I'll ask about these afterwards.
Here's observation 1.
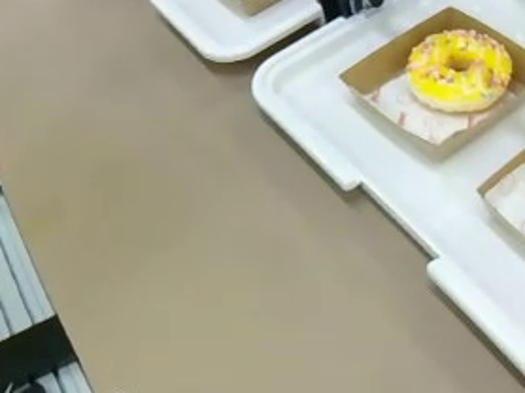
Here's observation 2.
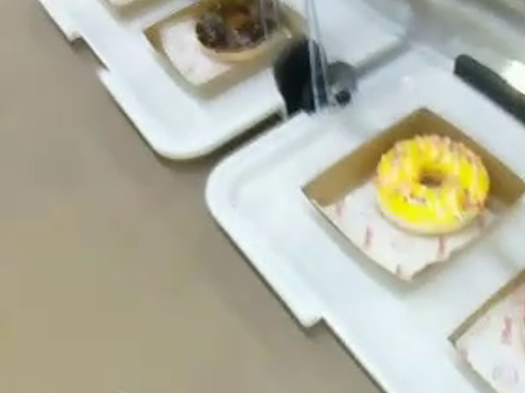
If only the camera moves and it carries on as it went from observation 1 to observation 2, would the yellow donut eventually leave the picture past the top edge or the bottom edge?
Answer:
The bottom edge.
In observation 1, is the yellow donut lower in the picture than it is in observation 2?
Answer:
No.
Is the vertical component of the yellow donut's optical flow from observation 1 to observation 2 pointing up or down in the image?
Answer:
Down.
